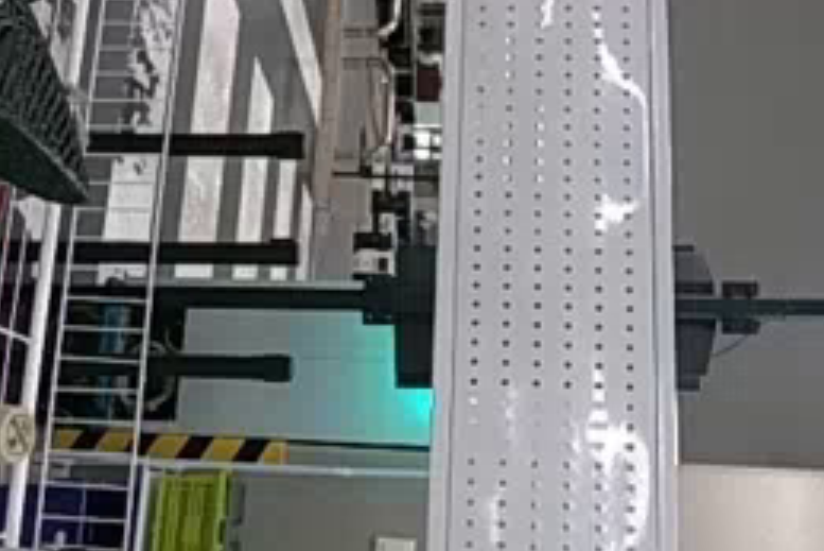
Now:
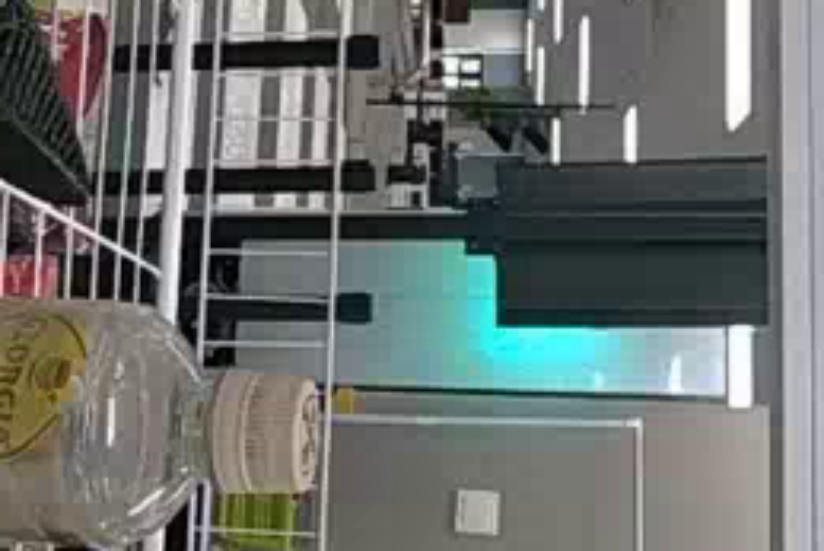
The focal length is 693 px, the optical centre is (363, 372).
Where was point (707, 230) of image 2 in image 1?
hidden
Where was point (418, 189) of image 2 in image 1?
[385, 255]
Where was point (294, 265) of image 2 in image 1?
[230, 329]
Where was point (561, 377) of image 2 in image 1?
hidden
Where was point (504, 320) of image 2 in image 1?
[402, 382]
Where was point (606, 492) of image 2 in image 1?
hidden
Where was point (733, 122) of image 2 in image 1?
hidden
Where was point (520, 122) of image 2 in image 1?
hidden
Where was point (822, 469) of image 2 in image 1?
[455, 481]
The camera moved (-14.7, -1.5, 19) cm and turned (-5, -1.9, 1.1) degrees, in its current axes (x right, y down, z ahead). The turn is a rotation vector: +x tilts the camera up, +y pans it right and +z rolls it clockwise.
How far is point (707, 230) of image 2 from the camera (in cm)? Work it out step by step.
In image 1: hidden, so can't triangulate
Depth ~ 130.3 cm
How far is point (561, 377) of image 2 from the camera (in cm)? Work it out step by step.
In image 1: hidden, so can't triangulate
Depth ~ 201.0 cm
